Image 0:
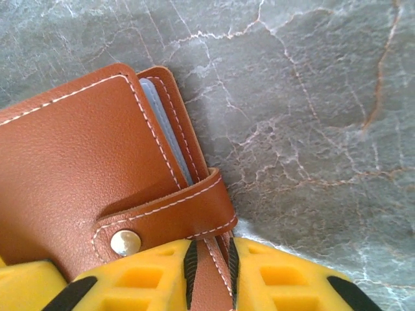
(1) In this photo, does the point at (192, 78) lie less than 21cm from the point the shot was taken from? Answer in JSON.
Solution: {"answer": true}
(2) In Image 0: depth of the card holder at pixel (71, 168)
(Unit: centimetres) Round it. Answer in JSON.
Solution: {"answer_cm": 8}
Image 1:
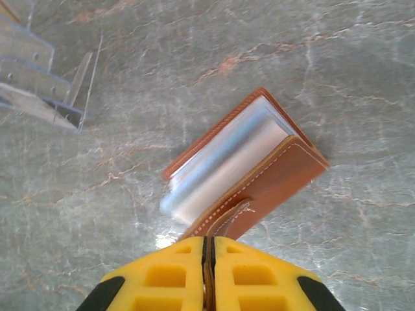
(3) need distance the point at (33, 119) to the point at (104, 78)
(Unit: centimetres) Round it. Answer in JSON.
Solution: {"answer_cm": 11}
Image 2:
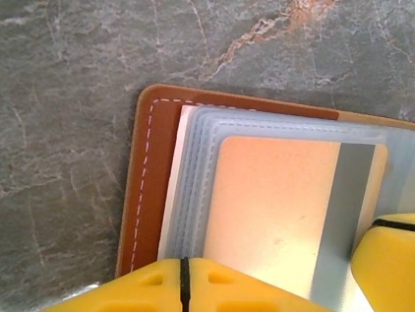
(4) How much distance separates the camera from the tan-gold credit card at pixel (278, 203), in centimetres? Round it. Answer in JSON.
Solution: {"answer_cm": 10}
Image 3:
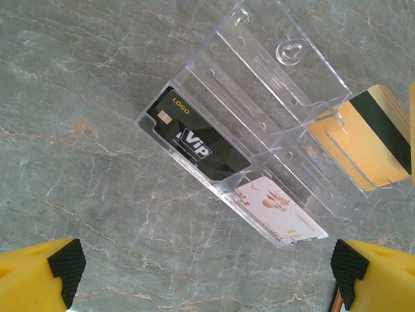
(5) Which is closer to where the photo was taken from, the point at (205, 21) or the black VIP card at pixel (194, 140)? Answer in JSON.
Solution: {"answer": "black VIP card at pixel (194, 140)"}
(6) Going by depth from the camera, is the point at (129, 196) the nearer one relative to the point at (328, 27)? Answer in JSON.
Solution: {"answer": true}
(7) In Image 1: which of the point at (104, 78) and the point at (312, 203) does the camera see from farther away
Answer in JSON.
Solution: {"answer": "point at (104, 78)"}
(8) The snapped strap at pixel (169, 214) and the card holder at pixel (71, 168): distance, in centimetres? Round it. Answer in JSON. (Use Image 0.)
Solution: {"answer_cm": 3}
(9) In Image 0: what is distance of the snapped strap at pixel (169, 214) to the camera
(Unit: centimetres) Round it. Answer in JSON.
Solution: {"answer_cm": 8}
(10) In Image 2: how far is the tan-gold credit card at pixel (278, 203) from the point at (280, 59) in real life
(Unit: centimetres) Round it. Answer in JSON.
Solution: {"answer_cm": 4}
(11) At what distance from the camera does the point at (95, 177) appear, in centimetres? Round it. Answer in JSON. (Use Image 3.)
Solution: {"answer_cm": 21}
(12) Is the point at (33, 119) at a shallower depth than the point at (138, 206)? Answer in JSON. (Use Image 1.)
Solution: {"answer": false}
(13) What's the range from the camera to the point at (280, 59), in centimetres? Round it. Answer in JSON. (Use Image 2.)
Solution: {"answer_cm": 10}
